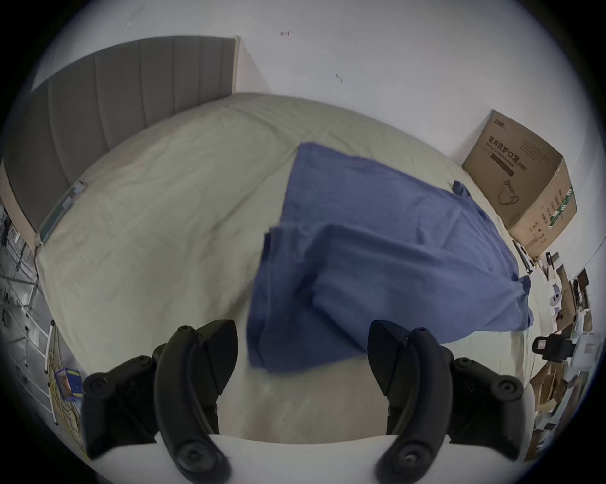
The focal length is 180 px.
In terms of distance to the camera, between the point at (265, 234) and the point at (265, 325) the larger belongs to the point at (265, 234).
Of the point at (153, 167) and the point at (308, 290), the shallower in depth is the point at (308, 290).
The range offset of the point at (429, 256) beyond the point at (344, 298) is 2 in.
